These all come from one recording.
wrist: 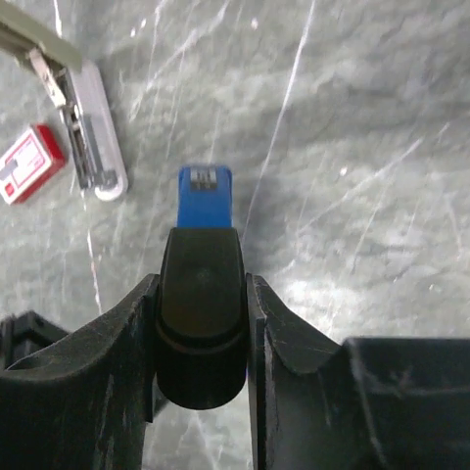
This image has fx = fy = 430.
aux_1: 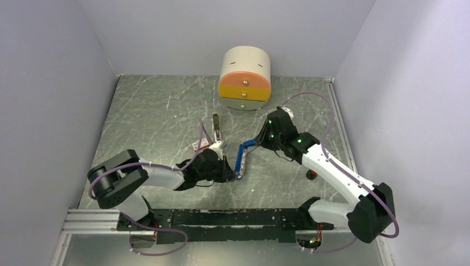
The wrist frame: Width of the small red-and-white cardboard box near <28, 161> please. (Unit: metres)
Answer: 0.041
